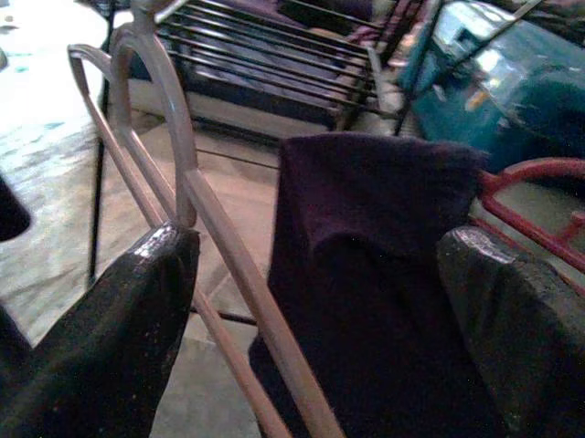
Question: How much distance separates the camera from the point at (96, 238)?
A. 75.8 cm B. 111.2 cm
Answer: A

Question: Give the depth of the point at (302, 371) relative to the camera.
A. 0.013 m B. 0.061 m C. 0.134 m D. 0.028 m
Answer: C

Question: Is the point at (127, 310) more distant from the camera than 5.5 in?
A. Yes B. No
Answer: B

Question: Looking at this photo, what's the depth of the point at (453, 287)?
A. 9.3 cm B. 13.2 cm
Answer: A

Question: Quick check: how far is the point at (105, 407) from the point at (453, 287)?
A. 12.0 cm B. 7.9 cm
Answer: B

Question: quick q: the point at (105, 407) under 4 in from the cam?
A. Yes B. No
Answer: A

